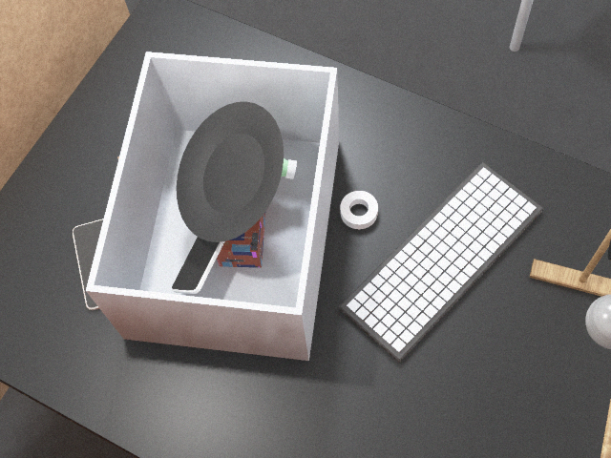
Can you tell how far the plate near [229, 172] is from the camera, in m? Digits only. -> 1.34
Guess how far the phone near [197, 266] is from the lens. In m, please. Digits only. -> 1.37
Work out how far the keyboard near [440, 261] is from the camera's viewpoint. In m, please. Digits only. -> 1.42
Distance of the surface at [188, 181] from the lens, in m? Digits only. -> 1.39
distance the plate near [229, 172] and the keyboard near [440, 261]
In m, please. Digits only. -> 0.37
Along the viewing direction, how far away is the surface at [237, 411], in m? Digits only. -> 1.35
What's the depth to the surface at [278, 46], in m? Digits only. -> 1.63
